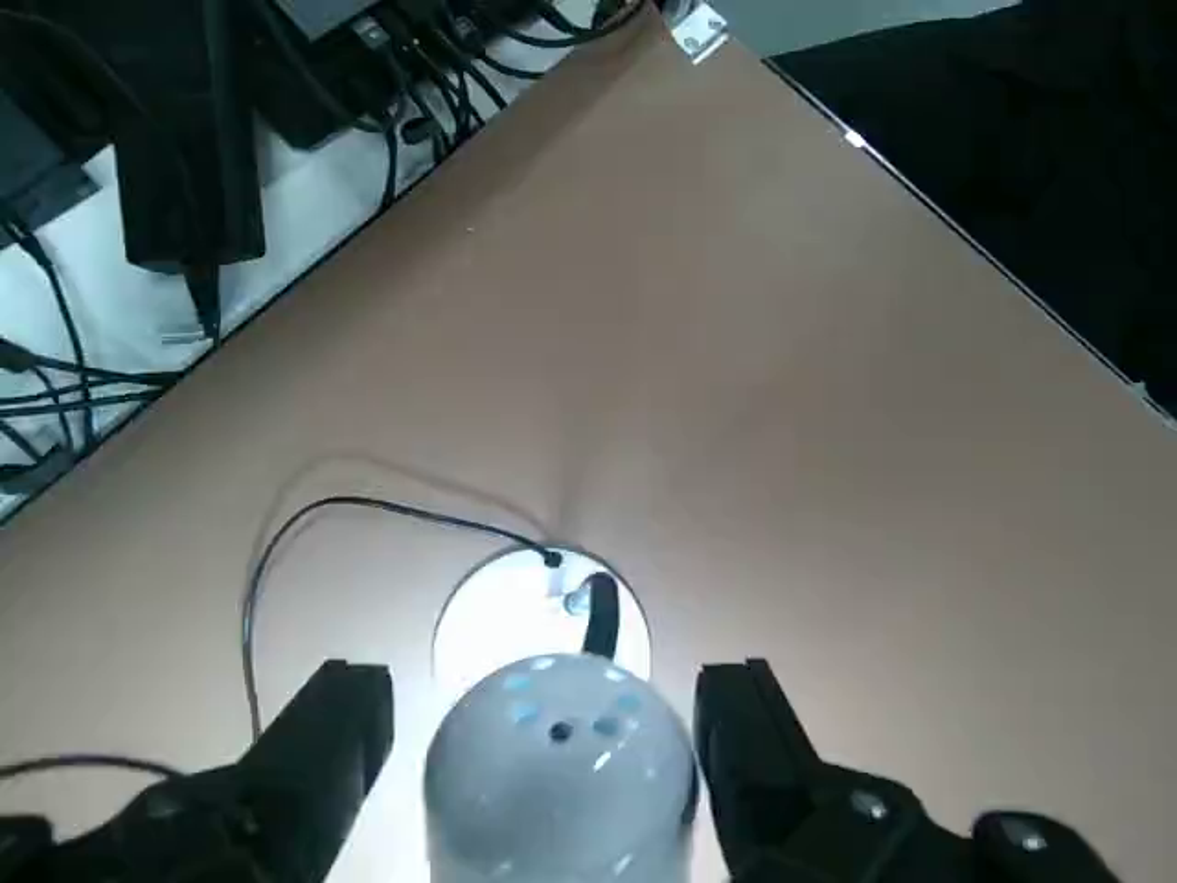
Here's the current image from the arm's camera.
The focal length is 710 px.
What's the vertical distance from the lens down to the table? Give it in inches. 18.9 inches
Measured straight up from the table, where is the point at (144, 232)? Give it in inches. 1.2 inches
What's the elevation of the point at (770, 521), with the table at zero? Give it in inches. 0.0 inches
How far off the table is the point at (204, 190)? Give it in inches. 1.9 inches
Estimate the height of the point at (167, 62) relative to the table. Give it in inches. 2.5 inches
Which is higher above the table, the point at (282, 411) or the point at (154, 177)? The point at (154, 177)
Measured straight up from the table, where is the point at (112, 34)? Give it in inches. 2.4 inches
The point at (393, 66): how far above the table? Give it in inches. 1.7 inches
